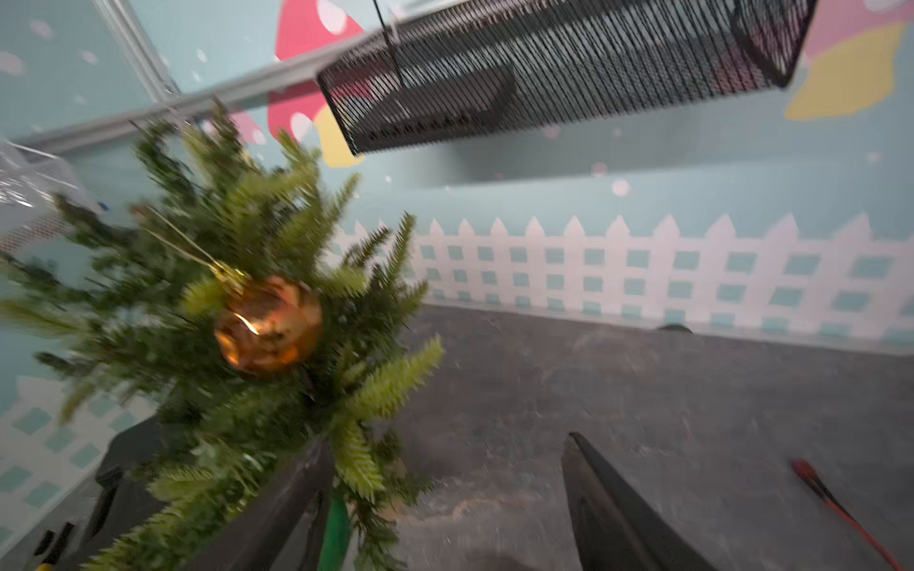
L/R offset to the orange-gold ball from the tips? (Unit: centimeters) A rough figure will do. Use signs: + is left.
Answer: +9
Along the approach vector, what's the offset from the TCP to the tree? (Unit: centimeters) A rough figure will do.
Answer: 10
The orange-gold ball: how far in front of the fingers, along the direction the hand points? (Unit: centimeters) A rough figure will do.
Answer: 7
